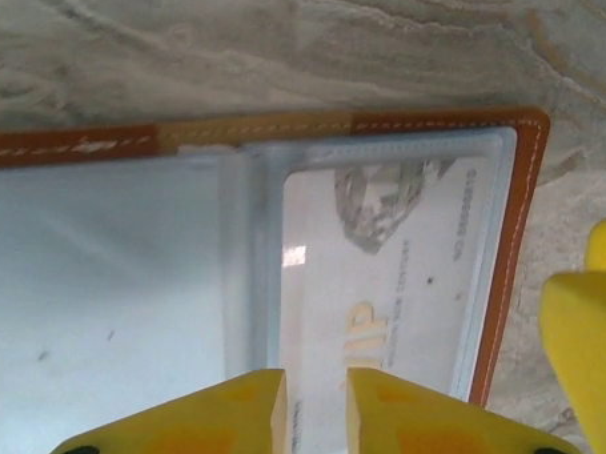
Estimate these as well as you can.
Prompt: Compared with pixel (293, 290), is pixel (177, 64) closer to the camera? True or false?
Response: true

Prompt: How far do you reckon pixel (581, 7) is from pixel (477, 305) (mm)?
Response: ~86 mm

Prompt: What's the camera's distance to pixel (581, 7) (mm)?
Response: ~133 mm

Prompt: Which lies at the greater depth: pixel (119, 148) or pixel (477, 305)?
Response: pixel (477, 305)

Prompt: I want to know how far pixel (209, 393) is from the camera. In mm, please.
Response: ~80 mm

Prompt: How far does pixel (215, 27) lie from the point of view of this shot (mm)?
Response: ~101 mm

Prompt: Measure how far pixel (209, 393) and pixel (177, 64) are from each other. In mm, please.
Response: ~62 mm

Prompt: Could you work out the distance between pixel (119, 148) and pixel (215, 27) (mm)?
Response: ~30 mm

